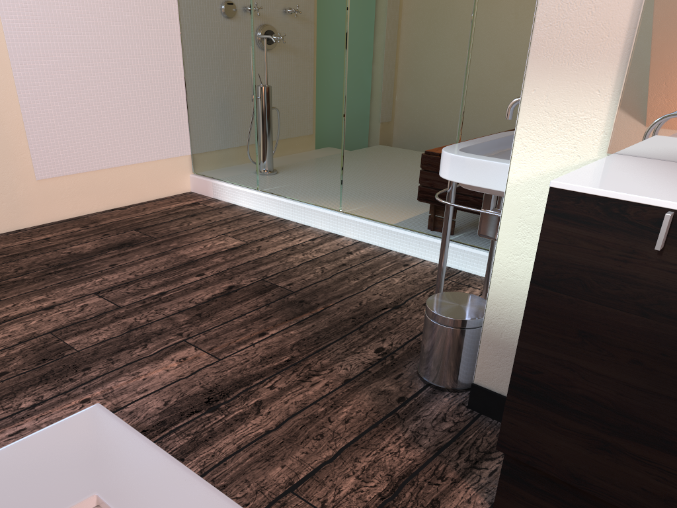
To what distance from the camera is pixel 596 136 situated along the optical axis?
135 centimetres

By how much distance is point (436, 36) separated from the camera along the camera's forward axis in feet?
8.69

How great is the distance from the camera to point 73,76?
331 centimetres

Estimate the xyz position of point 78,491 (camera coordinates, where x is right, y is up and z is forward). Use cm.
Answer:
(-27, -22, 61)

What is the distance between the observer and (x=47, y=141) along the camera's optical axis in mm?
3300

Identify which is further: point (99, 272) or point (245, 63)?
point (245, 63)

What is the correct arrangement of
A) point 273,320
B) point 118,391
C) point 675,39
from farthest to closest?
point 273,320, point 118,391, point 675,39

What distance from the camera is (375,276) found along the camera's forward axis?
9.29ft

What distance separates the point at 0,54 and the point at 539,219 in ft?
9.44

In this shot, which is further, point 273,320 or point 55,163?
point 55,163

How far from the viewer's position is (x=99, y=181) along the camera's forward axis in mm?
3613

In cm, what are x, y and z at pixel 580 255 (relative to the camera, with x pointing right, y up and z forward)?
(45, 4, 108)

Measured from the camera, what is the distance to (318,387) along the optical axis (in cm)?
196

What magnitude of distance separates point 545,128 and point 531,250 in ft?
1.04

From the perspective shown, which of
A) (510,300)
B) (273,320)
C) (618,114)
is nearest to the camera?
(618,114)

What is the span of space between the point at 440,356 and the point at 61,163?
8.57 feet

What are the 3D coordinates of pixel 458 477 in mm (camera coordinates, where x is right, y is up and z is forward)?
(326, -545, 1593)

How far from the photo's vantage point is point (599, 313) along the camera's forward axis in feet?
3.60

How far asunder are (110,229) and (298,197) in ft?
3.62

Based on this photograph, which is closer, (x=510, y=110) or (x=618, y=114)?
(x=618, y=114)

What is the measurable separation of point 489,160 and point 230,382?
1.10 meters

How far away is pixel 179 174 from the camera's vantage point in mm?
4051

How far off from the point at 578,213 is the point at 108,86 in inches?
125
